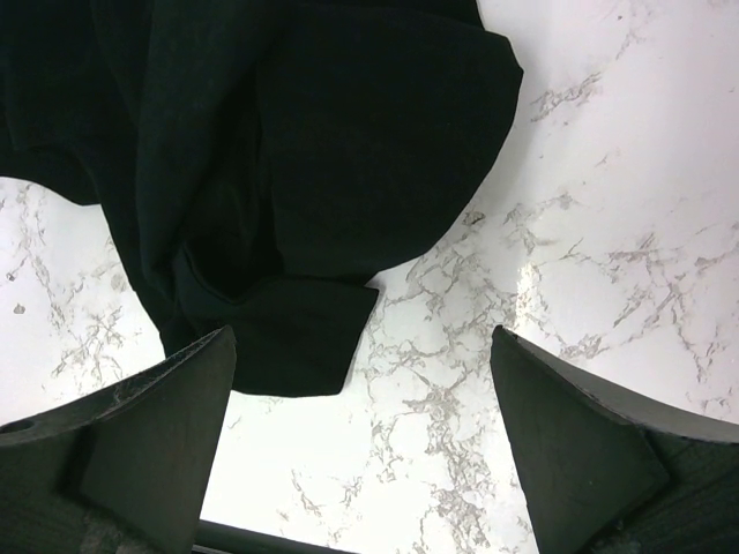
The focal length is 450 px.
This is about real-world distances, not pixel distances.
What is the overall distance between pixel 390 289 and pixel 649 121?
16.5 centimetres

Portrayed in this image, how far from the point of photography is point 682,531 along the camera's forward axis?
63 millimetres

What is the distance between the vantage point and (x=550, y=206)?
249mm

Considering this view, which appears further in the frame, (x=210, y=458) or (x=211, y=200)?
(x=211, y=200)

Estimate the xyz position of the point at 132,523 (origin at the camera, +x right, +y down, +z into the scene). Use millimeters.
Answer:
(-44, 46, 84)

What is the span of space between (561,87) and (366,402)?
0.705 feet

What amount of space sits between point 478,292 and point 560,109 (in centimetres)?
11.0

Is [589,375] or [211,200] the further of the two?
[211,200]

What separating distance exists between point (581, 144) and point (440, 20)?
0.331ft

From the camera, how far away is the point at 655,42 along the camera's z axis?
229 mm

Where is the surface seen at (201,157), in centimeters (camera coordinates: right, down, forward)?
(-8.1, -5.9, 22.0)

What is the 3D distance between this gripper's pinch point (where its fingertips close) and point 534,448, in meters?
0.061

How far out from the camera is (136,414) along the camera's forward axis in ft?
0.282

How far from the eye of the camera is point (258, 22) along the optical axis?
196 millimetres

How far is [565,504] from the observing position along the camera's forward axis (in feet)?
0.309

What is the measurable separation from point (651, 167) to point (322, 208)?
0.574 ft

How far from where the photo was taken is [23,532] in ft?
0.201

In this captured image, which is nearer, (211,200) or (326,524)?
(211,200)

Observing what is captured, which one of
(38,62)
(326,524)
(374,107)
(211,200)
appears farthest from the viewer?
(326,524)

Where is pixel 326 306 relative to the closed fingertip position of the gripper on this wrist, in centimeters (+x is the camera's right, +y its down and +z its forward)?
(-2.2, -0.4, 11.6)

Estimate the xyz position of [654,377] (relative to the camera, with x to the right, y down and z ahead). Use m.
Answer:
(0.159, 0.055, 0.248)

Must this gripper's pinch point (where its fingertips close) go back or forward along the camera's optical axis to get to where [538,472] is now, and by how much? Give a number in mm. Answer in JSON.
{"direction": "back", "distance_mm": 40}

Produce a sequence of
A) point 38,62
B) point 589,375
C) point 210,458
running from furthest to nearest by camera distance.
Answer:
point 38,62
point 210,458
point 589,375

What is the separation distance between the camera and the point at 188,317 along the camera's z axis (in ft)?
0.779

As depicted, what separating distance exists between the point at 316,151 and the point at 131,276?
5.92 inches

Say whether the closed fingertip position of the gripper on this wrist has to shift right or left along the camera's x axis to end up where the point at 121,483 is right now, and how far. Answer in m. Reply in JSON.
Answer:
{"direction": "left", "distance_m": 0.042}

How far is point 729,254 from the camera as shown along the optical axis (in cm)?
23.3
